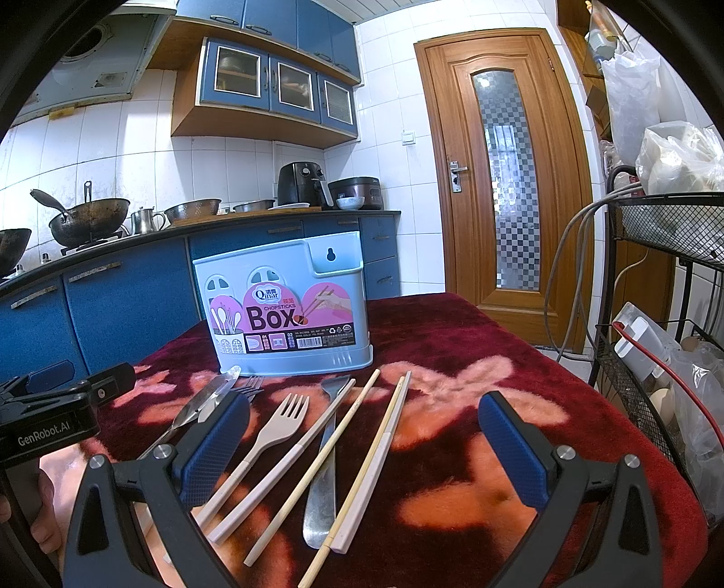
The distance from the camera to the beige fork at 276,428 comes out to 0.189 meters.
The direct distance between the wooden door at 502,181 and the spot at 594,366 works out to 1.225 meters.
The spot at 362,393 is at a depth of 0.220 meters.
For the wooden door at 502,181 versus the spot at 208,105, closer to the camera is the spot at 208,105.
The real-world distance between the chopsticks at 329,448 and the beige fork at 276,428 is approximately 0.051 meters.
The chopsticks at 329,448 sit 0.162 meters from the camera.
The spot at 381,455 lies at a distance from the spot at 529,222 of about 1.504 meters.
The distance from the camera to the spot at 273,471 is 0.143 meters.
